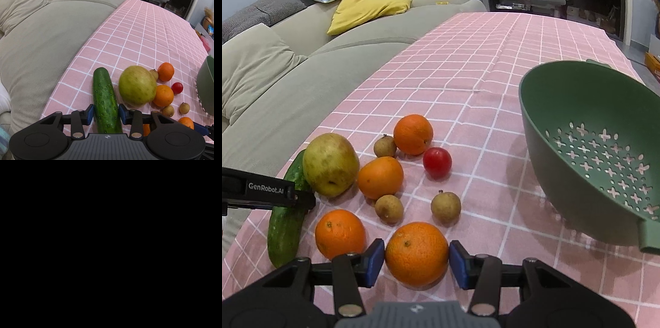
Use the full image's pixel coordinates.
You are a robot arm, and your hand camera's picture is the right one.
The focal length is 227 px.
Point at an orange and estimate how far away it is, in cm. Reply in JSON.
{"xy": [416, 254], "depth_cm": 12.6}
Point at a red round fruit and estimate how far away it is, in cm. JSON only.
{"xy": [437, 163], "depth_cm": 20.6}
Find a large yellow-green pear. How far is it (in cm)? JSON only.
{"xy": [330, 164], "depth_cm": 19.8}
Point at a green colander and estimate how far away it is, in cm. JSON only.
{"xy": [596, 157], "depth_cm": 18.9}
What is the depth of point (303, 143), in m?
0.338
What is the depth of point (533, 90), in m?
0.172
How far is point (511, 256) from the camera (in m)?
0.160
